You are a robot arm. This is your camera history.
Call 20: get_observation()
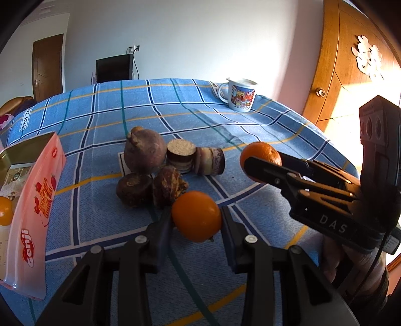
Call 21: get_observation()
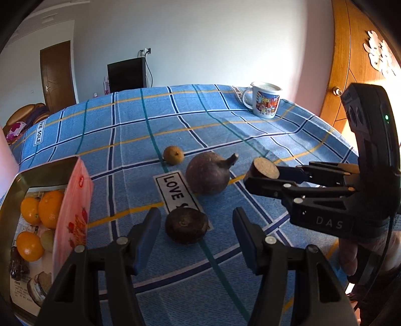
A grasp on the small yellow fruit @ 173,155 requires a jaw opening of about 29 mm.
